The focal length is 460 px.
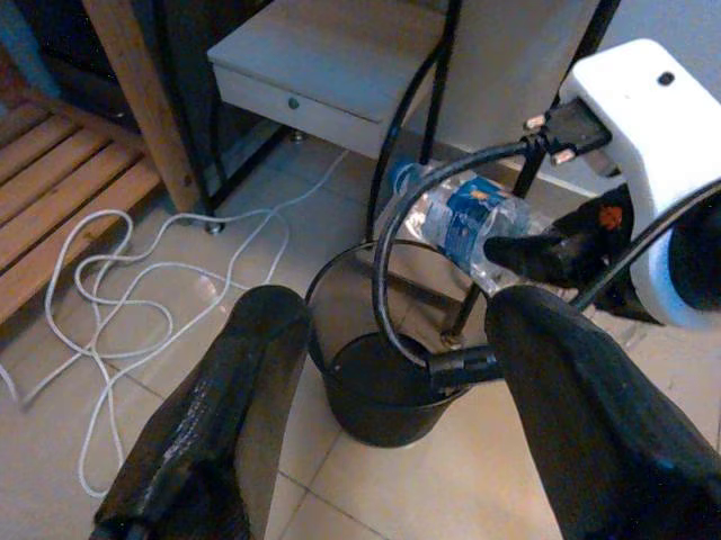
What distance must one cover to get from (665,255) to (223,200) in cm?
88.1

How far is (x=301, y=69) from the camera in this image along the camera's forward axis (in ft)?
2.360

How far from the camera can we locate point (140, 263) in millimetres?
887

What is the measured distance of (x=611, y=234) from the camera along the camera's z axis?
0.173 metres

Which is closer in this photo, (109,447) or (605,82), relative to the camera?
(605,82)

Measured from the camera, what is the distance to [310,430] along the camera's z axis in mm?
751

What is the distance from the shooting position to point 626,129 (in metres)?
0.148

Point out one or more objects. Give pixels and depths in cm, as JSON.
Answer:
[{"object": "bottle", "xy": [457, 218], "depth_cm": 28.2}]

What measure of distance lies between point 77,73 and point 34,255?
1.258 feet

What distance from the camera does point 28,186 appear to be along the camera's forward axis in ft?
2.765

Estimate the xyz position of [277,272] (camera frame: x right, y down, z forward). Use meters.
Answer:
(-0.164, 0.005, 0.894)

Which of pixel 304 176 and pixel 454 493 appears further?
pixel 304 176

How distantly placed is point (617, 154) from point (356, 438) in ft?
2.225

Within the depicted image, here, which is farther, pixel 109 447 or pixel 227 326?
pixel 109 447

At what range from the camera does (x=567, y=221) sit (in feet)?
0.674

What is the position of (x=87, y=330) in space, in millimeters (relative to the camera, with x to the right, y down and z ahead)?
(-487, 107, 812)

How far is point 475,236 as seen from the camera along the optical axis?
272 millimetres

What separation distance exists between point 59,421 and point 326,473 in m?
0.434
